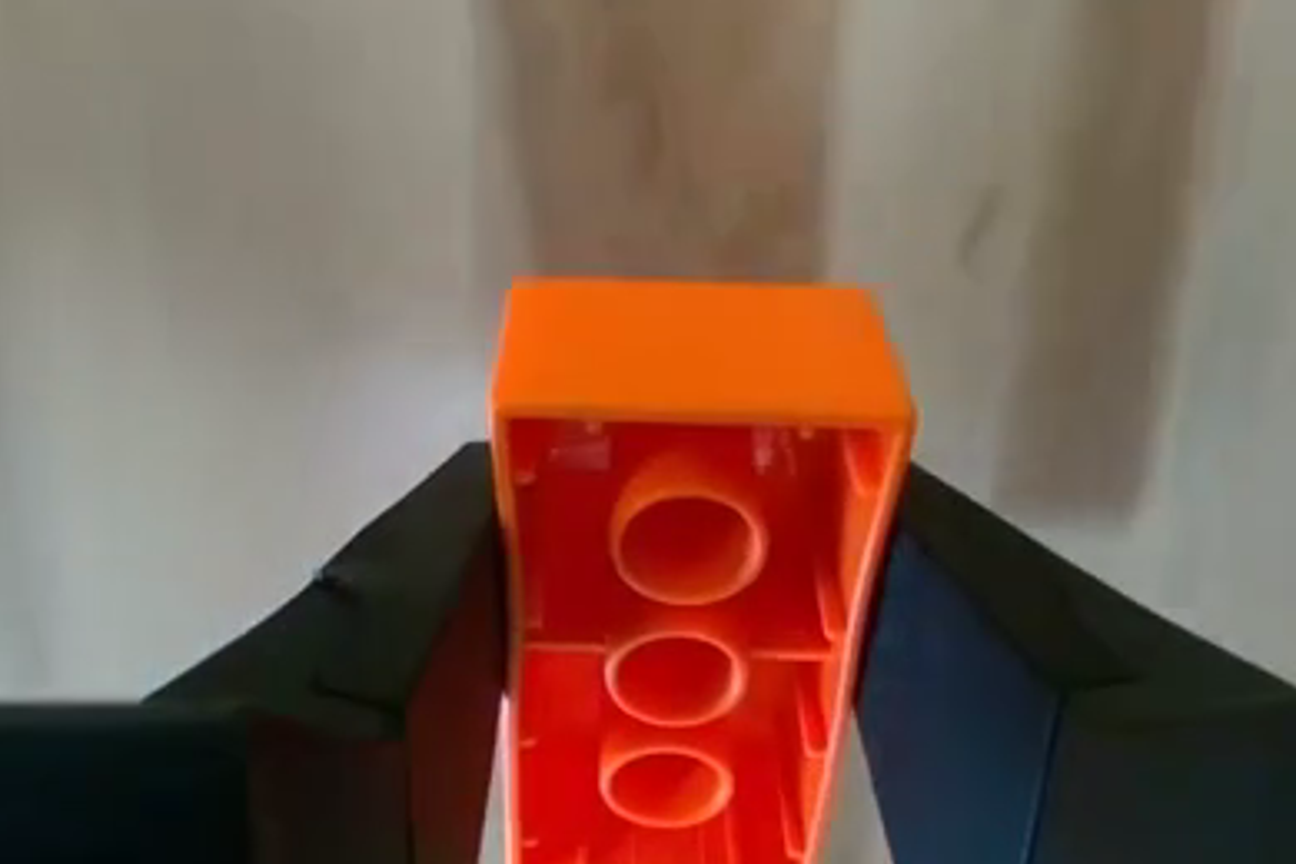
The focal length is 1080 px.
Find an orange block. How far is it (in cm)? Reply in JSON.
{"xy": [702, 403], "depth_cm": 8.1}
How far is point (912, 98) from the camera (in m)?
0.131
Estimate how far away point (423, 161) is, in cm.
13.6
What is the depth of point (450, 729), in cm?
7.3
